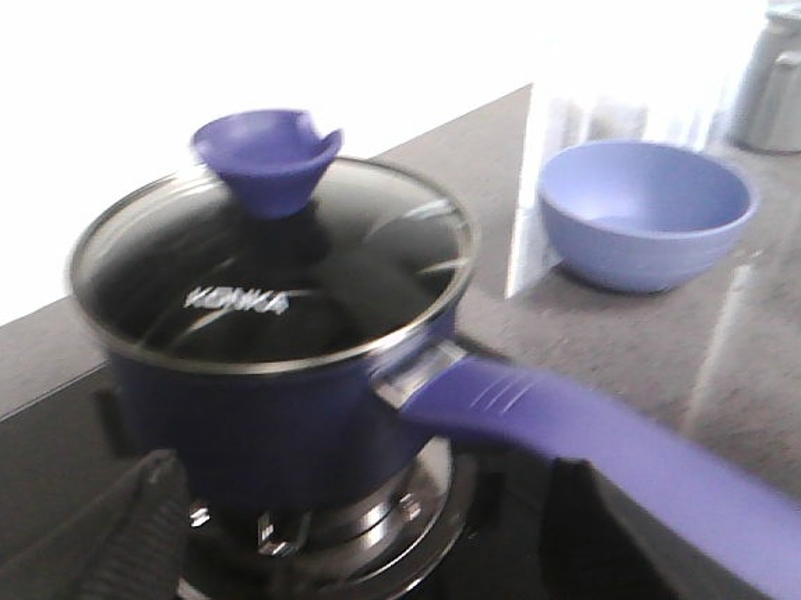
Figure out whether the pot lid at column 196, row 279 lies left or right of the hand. Left.
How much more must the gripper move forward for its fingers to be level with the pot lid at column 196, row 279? Around 155 mm.
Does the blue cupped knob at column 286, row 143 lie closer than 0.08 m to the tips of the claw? No.
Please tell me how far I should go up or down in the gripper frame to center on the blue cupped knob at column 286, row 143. 35 mm up.
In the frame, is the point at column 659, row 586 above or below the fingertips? Below.
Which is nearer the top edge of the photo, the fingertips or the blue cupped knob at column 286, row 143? The blue cupped knob at column 286, row 143.
